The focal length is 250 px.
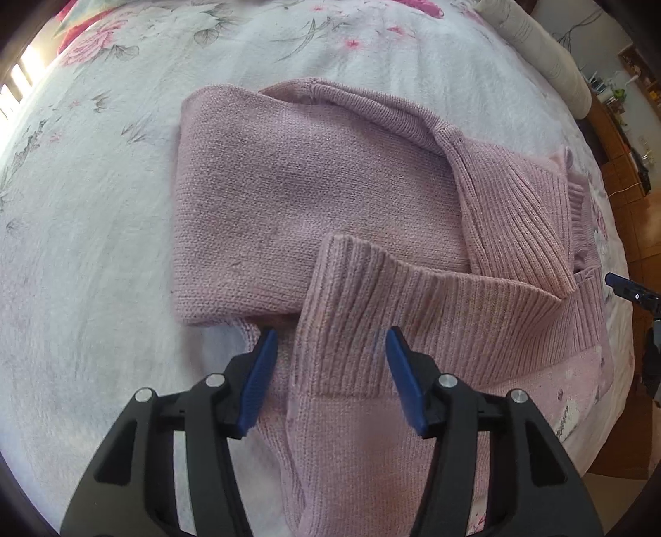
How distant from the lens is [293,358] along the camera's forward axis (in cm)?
11.4

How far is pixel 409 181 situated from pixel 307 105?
89 mm

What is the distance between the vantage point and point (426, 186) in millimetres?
161

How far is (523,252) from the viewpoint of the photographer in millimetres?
144

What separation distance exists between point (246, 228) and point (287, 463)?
0.401ft

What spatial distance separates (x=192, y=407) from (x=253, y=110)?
157mm

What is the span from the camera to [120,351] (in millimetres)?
96

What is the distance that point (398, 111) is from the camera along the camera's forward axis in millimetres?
144

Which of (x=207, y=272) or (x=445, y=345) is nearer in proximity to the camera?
(x=207, y=272)

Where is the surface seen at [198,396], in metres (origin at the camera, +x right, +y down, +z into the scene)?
(-0.042, 0.040, 0.065)

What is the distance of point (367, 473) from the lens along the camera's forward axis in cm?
10.6

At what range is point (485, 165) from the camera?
0.150 metres

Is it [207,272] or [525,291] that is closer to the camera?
[207,272]

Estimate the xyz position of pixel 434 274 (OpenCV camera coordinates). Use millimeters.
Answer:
(53, 1, 123)

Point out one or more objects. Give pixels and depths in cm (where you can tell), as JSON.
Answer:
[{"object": "flowery bedspread", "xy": [82, 248]}, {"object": "pink sweater", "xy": [289, 198], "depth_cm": 13.3}]

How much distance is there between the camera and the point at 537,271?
0.454 ft

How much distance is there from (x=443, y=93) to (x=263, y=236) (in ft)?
0.753
